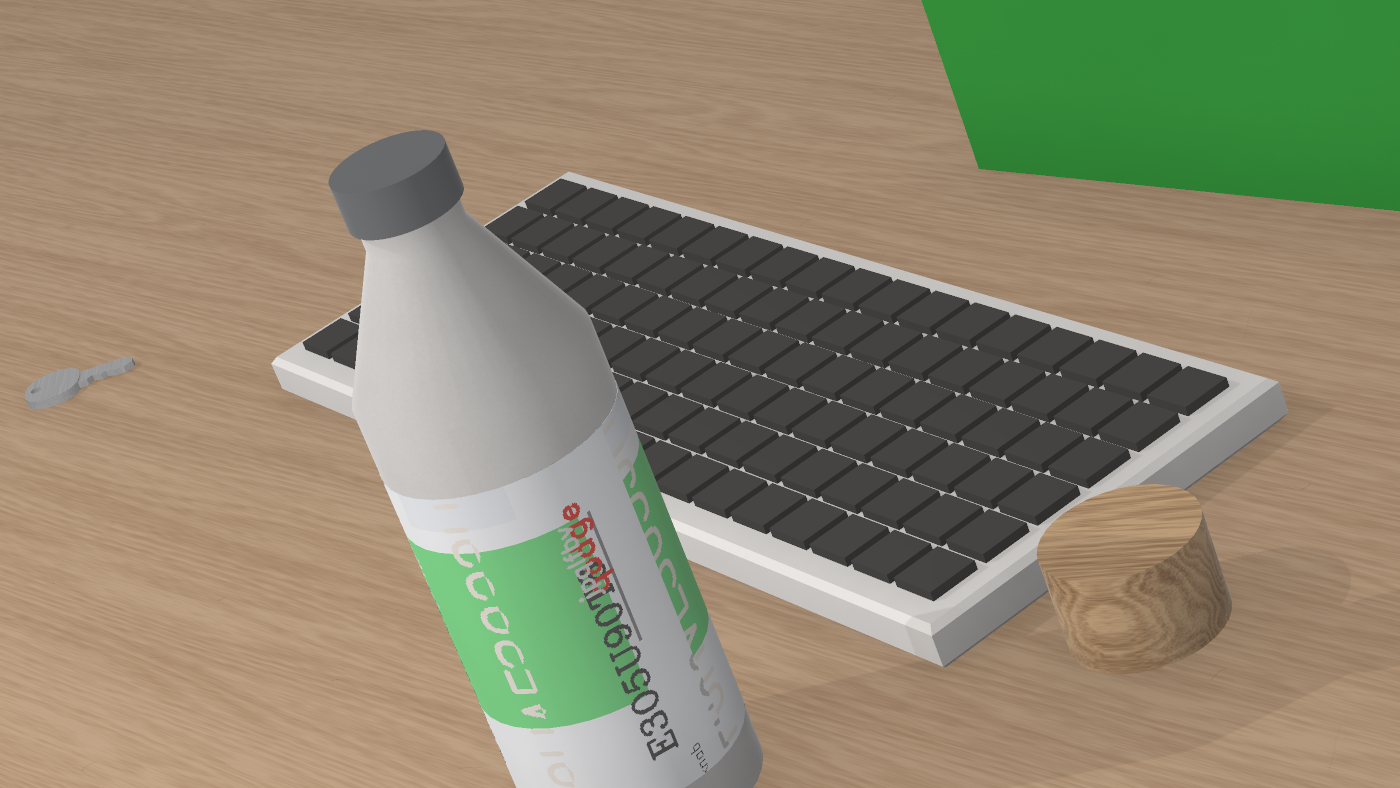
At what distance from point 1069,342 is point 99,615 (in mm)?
318

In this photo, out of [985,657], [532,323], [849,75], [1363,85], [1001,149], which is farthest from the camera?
[849,75]

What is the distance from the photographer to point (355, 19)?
1.615 meters

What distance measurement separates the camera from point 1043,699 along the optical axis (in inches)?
40.04

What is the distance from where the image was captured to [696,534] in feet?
3.691

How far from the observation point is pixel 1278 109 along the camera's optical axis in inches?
46.79

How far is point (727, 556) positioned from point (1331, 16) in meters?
0.237

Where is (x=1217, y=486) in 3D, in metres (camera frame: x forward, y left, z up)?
(1.078, -0.140, -0.025)

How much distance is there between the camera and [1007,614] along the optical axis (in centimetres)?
105.2

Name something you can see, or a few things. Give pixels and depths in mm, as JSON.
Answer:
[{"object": "cylinder", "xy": [1134, 579], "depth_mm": 999}, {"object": "keyboard", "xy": [852, 410], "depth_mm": 1148}]

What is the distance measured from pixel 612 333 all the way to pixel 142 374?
0.707 ft

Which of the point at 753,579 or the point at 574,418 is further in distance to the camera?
the point at 753,579

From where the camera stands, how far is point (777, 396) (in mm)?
1174

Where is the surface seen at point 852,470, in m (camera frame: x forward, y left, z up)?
(1.118, -0.043, -0.022)

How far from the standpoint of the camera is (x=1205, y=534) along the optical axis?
1.012 metres

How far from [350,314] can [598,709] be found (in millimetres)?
358

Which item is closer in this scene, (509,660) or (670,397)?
(509,660)

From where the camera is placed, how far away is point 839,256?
1245mm
